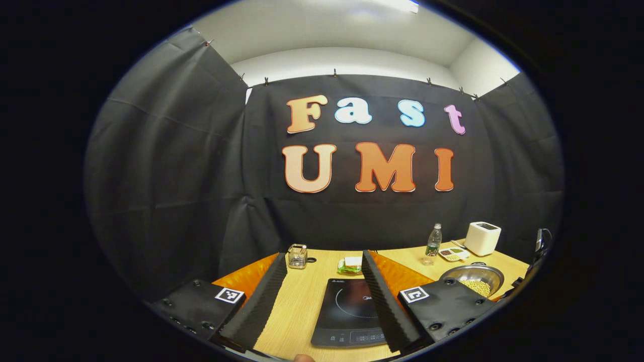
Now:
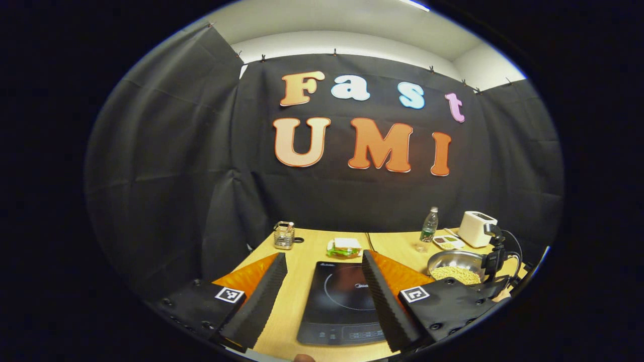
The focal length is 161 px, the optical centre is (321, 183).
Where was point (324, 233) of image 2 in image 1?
[335, 253]
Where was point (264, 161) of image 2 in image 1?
[275, 188]
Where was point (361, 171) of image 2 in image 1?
[368, 194]
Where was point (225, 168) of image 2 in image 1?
[239, 195]
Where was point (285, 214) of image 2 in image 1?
[298, 238]
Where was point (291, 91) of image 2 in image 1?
[296, 117]
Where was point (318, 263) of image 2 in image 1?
[329, 280]
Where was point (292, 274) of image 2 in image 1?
[305, 290]
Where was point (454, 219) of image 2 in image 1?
[460, 232]
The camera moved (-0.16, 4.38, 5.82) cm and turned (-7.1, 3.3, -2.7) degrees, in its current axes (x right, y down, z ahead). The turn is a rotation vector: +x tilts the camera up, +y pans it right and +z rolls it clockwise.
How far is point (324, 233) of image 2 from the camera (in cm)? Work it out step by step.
Same point in image 1: (335, 253)
Lens distortion: too large to triangulate
Estimated depth ≈ 77.3 cm
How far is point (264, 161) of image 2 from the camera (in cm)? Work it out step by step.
Same point in image 1: (275, 188)
Lens distortion: small
With the camera's turn undone = (275, 188) rotated by (7.1, -3.3, 2.7) degrees = (265, 165)
Parallax in y = 165 - 161 = 4 px, too small to triangulate
Estimated depth ≈ 96.2 cm
